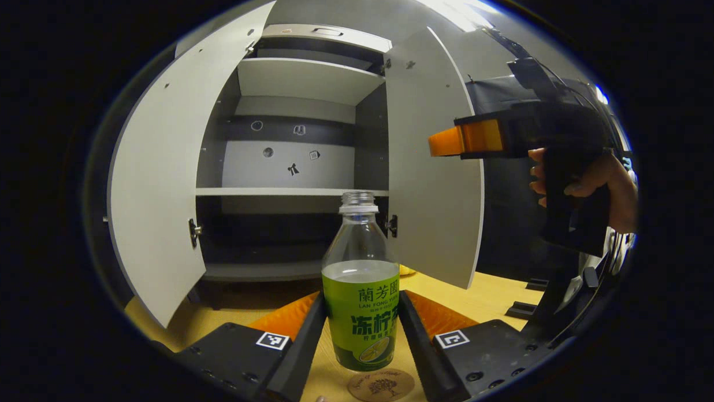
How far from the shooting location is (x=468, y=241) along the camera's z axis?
0.274m

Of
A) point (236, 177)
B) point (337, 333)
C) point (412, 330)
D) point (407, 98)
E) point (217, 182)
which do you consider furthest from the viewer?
point (236, 177)

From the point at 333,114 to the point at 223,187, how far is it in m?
0.533

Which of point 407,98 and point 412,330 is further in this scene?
point 407,98

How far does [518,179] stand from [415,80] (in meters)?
0.904

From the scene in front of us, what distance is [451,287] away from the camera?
477 mm

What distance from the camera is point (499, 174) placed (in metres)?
0.850

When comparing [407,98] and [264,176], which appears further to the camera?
[264,176]

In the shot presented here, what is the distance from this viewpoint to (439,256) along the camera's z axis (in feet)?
1.081

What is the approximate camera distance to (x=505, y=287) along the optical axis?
1.298ft

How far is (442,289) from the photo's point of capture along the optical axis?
0.475 meters

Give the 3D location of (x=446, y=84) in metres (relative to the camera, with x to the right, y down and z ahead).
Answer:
(0.182, -0.277, 0.277)

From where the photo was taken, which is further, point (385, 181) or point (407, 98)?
point (385, 181)

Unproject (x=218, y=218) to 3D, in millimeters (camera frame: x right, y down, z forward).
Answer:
(-455, 62, 479)

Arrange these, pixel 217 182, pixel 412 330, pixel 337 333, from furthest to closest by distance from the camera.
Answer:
pixel 217 182, pixel 337 333, pixel 412 330

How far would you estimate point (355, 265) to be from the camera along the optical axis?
0.371 ft

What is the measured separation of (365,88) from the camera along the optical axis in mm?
574

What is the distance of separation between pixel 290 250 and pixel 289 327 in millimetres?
494

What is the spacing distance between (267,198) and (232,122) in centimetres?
36.1

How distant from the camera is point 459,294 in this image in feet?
1.397

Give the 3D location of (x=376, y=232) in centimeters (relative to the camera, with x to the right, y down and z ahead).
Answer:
(1.4, 2.5, 12.8)

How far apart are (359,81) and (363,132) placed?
22.8 centimetres

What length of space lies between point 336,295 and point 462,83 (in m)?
0.417
